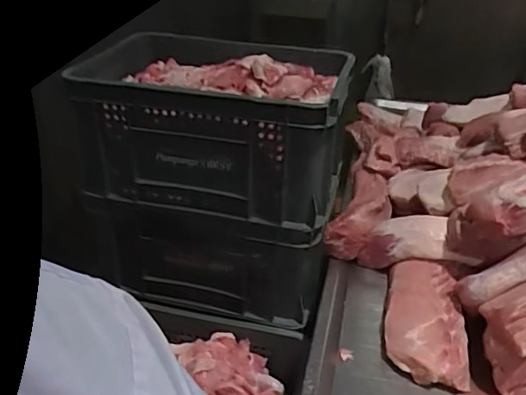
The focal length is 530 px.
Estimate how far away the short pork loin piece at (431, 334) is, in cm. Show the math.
Opposite edges: (421, 260), (428, 385)
Physical size ≈ 23.8 cm
Size in the image = √((428 - 421)² + (385 - 260)²) = 125 px
Distance from the camera = focal length × physical size / size in the image = 530 × 23.8 / 125 = 100.9 cm
